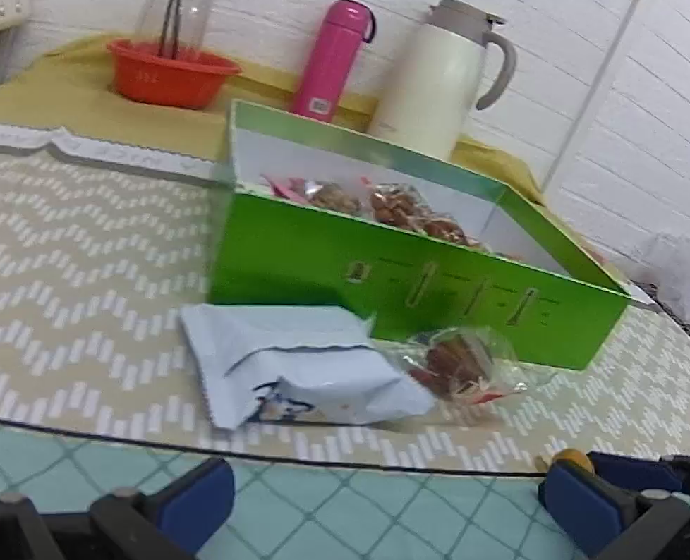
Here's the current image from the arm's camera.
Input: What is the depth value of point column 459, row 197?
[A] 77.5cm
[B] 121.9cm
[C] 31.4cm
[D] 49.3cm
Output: [D]
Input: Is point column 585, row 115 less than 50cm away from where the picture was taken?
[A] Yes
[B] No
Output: [B]
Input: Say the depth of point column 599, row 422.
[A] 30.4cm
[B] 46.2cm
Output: [A]
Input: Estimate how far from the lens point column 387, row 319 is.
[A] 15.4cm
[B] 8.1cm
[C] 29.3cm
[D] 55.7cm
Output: [C]
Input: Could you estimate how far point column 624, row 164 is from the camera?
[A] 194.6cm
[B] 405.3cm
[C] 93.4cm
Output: [C]
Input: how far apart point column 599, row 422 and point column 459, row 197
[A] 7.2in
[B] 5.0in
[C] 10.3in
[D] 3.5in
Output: [C]
